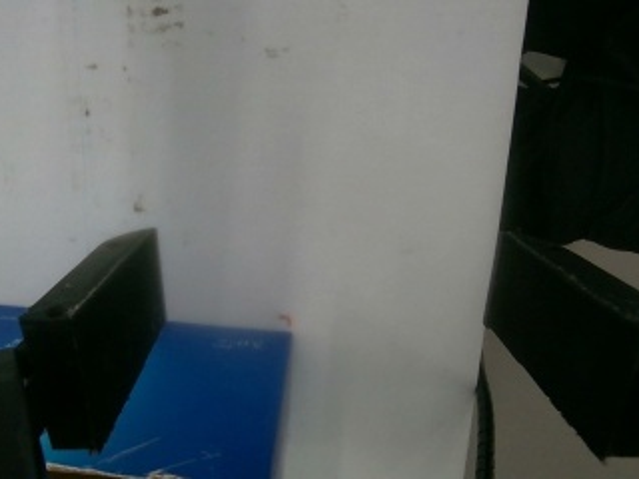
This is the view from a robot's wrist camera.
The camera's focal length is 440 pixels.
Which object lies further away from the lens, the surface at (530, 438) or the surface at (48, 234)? The surface at (530, 438) is deeper.
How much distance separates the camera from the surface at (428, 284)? Somewhere near 320 millimetres.
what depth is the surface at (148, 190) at The camera is 304 millimetres from the surface at (148, 190).
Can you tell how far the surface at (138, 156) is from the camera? The depth is 299 millimetres.
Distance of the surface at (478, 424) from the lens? Roughly 341 millimetres.
